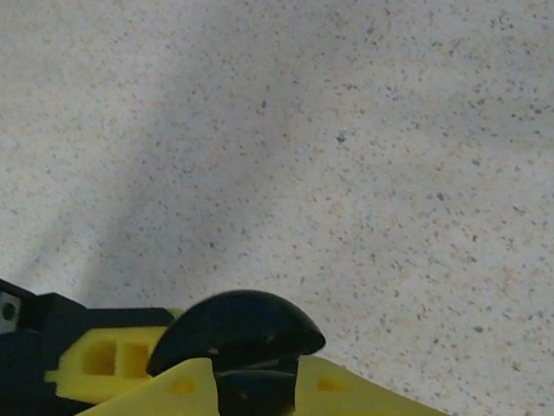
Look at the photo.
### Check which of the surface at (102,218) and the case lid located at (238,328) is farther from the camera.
The surface at (102,218).

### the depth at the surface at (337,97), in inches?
12.8in.

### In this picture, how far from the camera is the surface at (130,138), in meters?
0.402m.

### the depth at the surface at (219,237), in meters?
0.349m.

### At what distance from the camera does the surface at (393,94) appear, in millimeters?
310mm.

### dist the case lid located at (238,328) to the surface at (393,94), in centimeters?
22.7cm.

